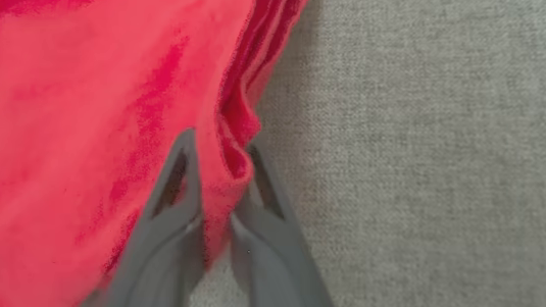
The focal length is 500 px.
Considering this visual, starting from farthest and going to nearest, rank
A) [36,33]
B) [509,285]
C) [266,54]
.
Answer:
1. [36,33]
2. [266,54]
3. [509,285]

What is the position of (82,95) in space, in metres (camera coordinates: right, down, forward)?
(-0.059, -0.018, 0.151)

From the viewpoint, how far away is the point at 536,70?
0.396 ft

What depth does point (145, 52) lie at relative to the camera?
0.474ft

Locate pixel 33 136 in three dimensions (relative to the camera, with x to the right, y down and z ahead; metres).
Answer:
(-0.074, -0.005, 0.150)

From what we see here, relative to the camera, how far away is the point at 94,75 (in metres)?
0.153

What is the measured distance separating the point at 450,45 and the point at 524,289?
59 millimetres

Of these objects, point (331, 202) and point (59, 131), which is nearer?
point (331, 202)

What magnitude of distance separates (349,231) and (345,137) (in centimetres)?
2.3

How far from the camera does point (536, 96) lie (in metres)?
0.119

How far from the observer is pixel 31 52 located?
0.532ft

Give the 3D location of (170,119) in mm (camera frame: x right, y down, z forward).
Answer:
(-28, -9, 137)

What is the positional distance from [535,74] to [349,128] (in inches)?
1.76

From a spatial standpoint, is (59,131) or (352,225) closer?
(352,225)

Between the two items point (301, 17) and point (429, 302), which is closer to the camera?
point (429, 302)

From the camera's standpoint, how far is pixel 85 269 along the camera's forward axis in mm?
128

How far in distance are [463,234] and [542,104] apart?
0.035 meters

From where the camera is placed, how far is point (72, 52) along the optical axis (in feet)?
0.519

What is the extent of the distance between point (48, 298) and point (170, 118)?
2.20 inches

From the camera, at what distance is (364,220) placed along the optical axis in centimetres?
12.1

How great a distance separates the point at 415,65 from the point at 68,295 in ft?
0.348

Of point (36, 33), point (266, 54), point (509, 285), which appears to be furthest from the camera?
point (36, 33)

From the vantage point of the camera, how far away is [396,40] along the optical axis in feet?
0.440
